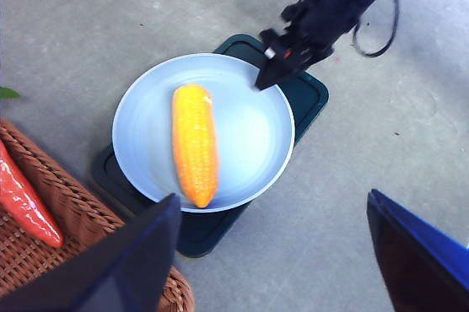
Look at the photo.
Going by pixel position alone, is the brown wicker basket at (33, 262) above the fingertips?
No
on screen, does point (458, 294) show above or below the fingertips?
Below
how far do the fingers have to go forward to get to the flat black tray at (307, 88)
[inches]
Roughly 15.3 inches
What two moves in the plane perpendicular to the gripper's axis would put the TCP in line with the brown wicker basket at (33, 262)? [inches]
9.0 inches left, then 7.5 inches down
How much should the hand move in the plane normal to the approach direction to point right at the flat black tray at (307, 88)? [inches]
1.7 inches right, then 3.2 inches down
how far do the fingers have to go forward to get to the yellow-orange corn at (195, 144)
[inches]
Roughly 10.6 inches
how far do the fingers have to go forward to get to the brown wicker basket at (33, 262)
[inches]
Roughly 7.2 inches
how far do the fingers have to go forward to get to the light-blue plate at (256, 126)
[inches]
Roughly 13.0 inches
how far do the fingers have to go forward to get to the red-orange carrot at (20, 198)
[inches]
Roughly 7.8 inches
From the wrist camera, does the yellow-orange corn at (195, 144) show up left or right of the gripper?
Left
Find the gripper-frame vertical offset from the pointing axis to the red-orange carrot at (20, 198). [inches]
5.1 inches down
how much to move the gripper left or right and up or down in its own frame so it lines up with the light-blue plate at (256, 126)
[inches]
0.9 inches left, then 4.5 inches down
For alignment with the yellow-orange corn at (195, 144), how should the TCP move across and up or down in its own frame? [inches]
3.5 inches left, then 4.3 inches down
